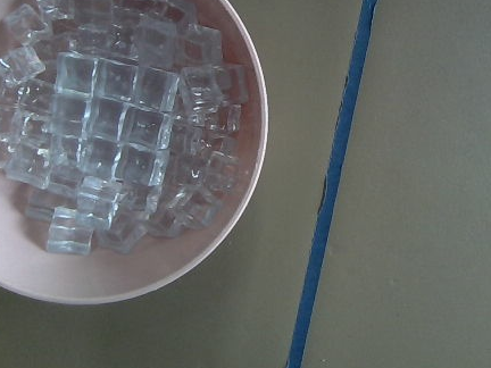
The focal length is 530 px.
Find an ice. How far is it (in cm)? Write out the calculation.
Location: (69, 237)
Opposite edges: (67, 252), (73, 209)
Size in pixels = √((73 − 67)² + (252 − 209)²) = 43 px
Physical size ≈ 2.6 cm
Distance = focal length × physical size / size in pixels = 530 × 2.6 / 43 = 32.0 cm
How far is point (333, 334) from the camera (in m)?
0.377
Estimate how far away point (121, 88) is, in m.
0.319
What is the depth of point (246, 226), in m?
0.376
